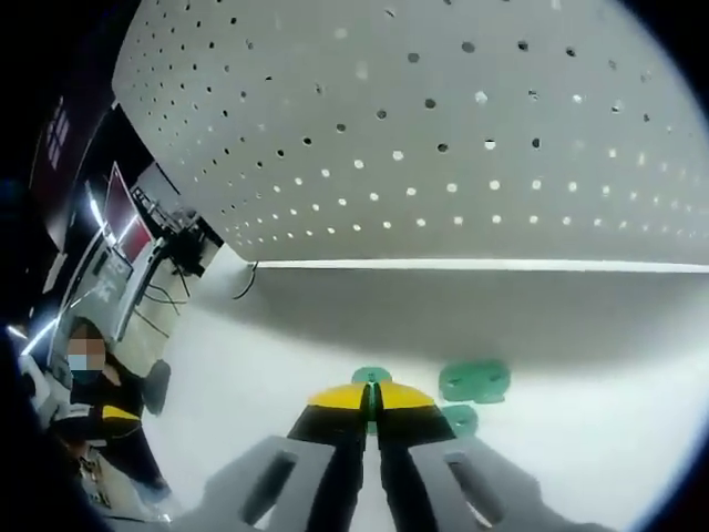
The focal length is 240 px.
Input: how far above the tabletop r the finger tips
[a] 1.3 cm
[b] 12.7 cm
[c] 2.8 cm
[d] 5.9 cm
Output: c
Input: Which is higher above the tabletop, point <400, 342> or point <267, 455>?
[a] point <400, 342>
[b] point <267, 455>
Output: b
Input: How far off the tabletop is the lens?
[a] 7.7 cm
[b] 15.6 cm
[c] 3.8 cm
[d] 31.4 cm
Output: b
